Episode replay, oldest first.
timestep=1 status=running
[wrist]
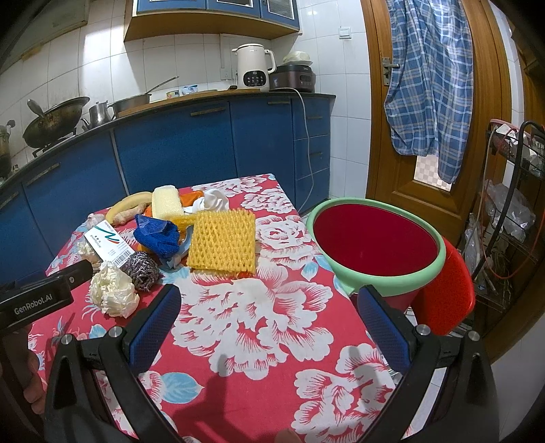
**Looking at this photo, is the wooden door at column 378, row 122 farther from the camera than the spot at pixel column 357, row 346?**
yes

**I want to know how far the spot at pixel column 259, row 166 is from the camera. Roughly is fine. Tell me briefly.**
About 97 centimetres.

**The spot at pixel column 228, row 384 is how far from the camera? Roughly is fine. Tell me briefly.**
Approximately 13 centimetres.

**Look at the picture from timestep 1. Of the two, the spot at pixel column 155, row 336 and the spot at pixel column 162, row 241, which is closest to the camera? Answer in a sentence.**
That's the spot at pixel column 155, row 336.

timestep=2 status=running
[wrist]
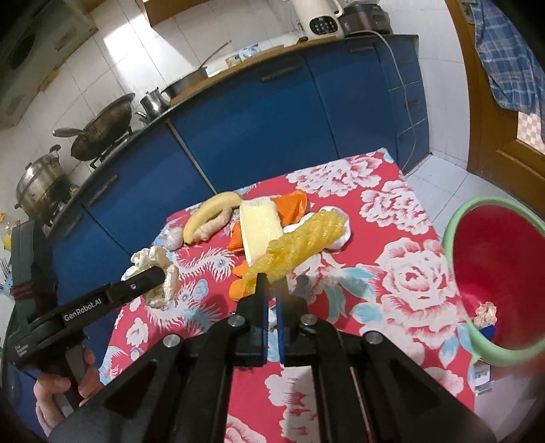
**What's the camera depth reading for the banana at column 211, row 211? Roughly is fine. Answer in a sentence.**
I'd estimate 41 centimetres.

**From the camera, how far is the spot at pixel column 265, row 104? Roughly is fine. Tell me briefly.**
56 centimetres or so.

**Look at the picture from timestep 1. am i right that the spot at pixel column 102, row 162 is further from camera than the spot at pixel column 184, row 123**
no

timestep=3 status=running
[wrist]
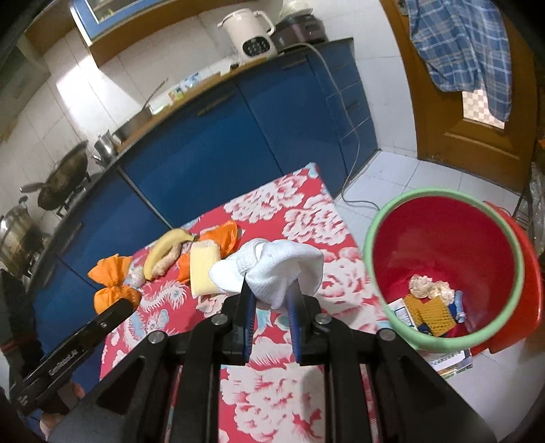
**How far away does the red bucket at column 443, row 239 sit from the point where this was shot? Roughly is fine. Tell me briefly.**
Estimated at 29 centimetres.

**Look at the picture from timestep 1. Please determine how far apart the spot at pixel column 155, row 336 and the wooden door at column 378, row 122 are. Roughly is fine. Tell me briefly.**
About 133 centimetres apart.

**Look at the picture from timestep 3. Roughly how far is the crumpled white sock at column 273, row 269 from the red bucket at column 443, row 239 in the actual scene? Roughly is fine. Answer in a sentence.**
The distance is about 37 centimetres.

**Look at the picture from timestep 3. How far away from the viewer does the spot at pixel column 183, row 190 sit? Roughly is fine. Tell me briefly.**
Estimated at 64 centimetres.

